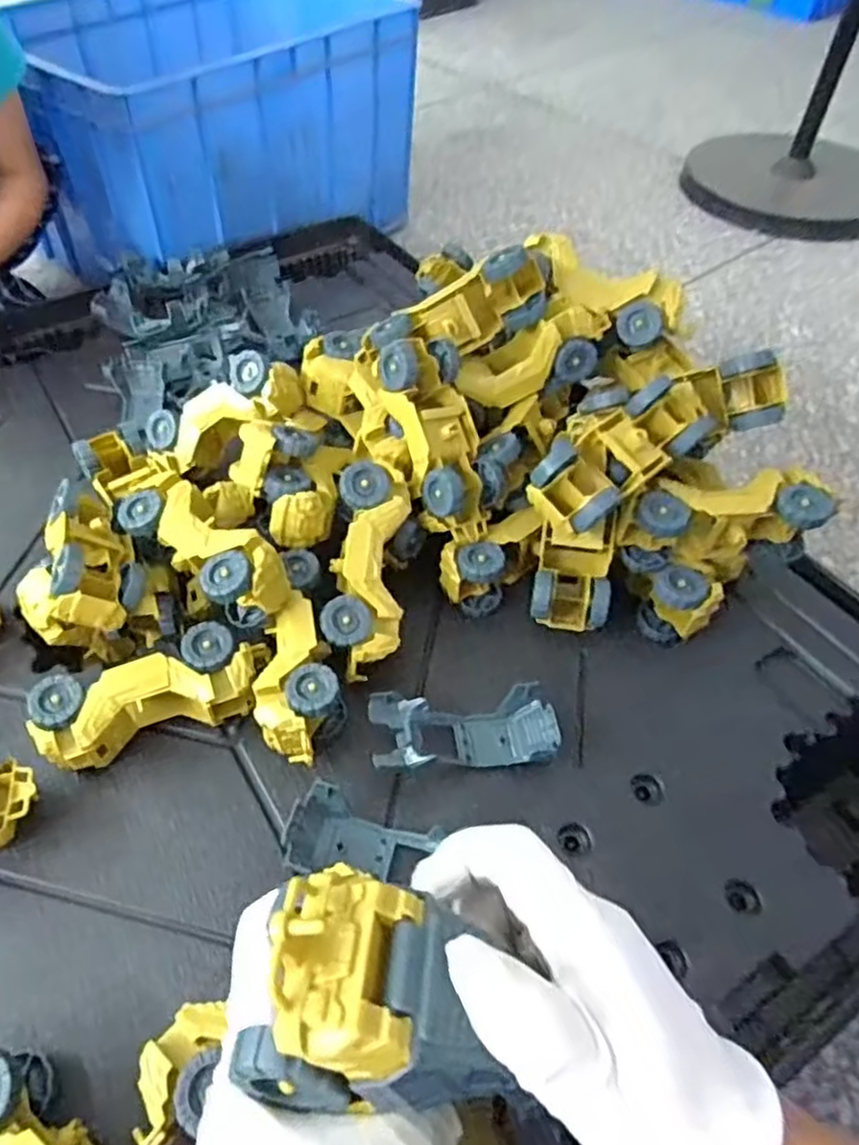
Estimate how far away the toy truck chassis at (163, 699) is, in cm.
53.6
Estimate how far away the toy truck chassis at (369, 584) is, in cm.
58.3
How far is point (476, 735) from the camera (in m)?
0.516
